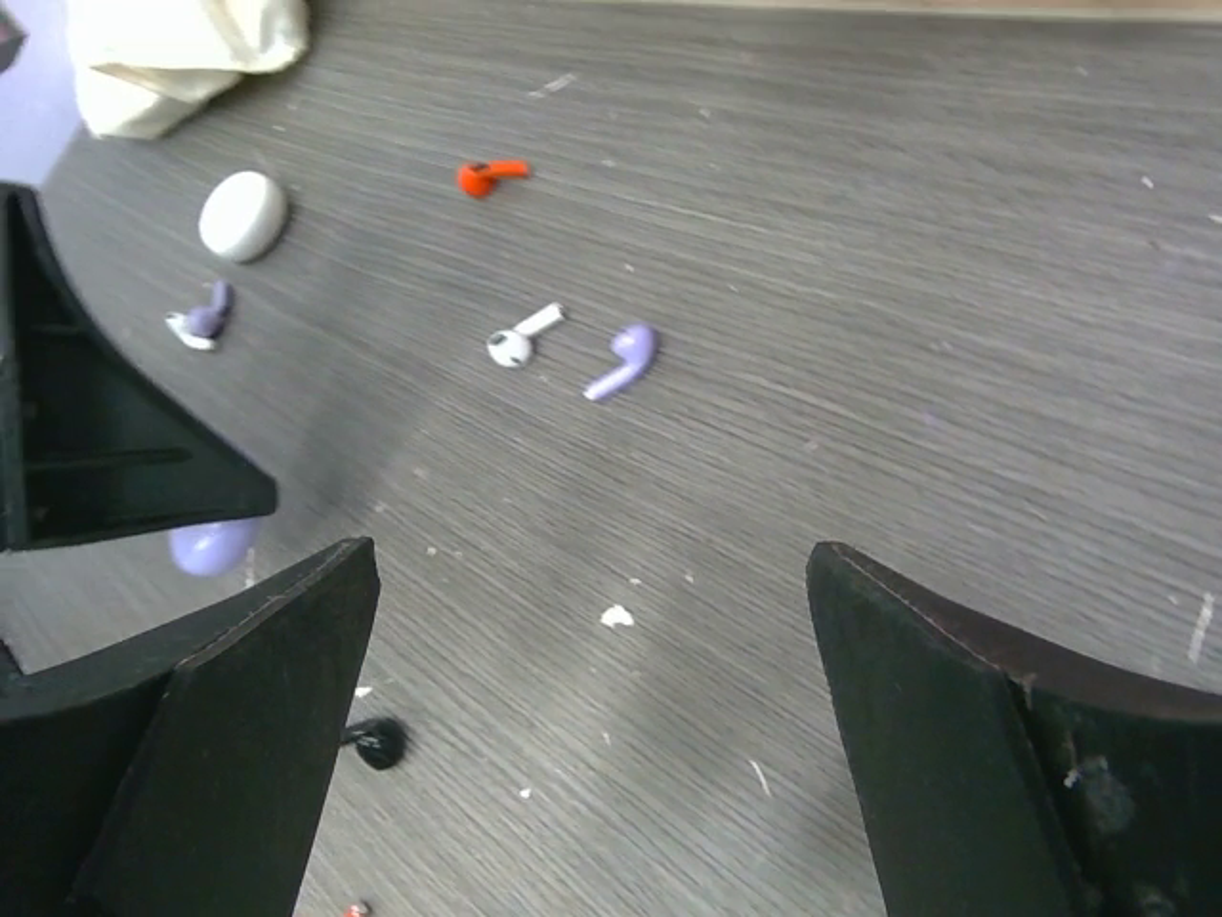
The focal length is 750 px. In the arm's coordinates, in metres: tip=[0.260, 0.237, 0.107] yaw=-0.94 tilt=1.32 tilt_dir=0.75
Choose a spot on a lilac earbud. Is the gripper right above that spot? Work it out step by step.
Lilac earbud: pixel (634, 344)
Where the gripper would land: (725, 639)
Gap right in the picture ≈ -0.020 m
Gap up in the picture ≈ 0.100 m
Picture right, in the arm's axes = (cos(yaw), sin(yaw)) = (cos(-0.94), sin(-0.94)) = (0.590, -0.808)
Picture up, in the arm's axes = (-sin(yaw), cos(yaw)) = (0.808, 0.590)
Move = gap right · picture right + gap up · picture up = -0.020 · (0.590, -0.808) + 0.100 · (0.808, 0.590) = (0.069, 0.075) m
Goal = tip + move = (0.260, 0.237) + (0.069, 0.075) = (0.329, 0.312) m
Length of the move = √(0.069² + 0.075²) = 0.102 m
Lined up (within 0.02 m)? 0.102 ≥ 0.02, so no
